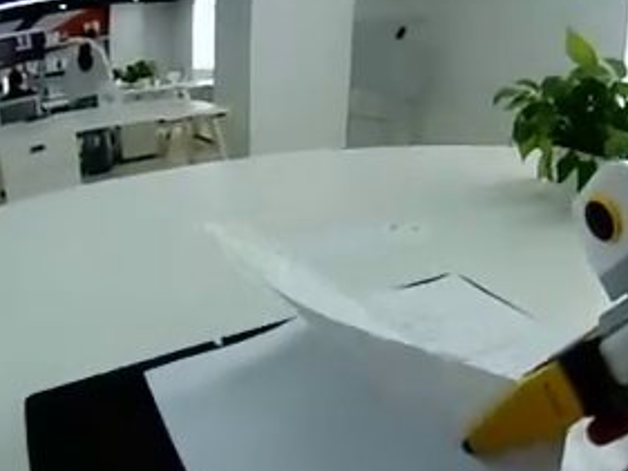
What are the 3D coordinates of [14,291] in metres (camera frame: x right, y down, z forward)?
(-0.383, 0.053, 0.512)

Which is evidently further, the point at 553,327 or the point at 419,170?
the point at 419,170

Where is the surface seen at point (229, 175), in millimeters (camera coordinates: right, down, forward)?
(-181, -132, 996)

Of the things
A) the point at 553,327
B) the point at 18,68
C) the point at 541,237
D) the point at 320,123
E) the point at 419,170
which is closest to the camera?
the point at 553,327

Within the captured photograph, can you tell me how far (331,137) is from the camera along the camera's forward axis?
321.6cm

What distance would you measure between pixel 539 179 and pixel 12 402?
1.214 meters

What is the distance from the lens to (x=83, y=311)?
466 mm

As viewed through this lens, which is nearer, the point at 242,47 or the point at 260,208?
the point at 260,208

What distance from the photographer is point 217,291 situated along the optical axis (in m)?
0.506

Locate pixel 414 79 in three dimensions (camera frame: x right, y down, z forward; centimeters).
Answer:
(71.2, -117.1, 328.2)

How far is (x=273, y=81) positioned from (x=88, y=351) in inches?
105.26

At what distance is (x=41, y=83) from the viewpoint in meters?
3.972

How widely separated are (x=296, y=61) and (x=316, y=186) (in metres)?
2.204

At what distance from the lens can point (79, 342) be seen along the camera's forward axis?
40.9cm

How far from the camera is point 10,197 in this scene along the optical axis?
6.480 ft

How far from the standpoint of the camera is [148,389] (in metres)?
0.350

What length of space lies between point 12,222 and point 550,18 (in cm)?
280.8

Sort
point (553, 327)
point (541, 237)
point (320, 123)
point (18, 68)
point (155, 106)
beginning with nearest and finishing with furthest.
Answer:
point (553, 327), point (541, 237), point (155, 106), point (320, 123), point (18, 68)

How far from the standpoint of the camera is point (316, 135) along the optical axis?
3147mm

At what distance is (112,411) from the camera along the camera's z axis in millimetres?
322

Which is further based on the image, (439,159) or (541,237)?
(439,159)

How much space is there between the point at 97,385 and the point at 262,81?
2685 mm

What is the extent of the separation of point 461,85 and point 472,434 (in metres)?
3.138
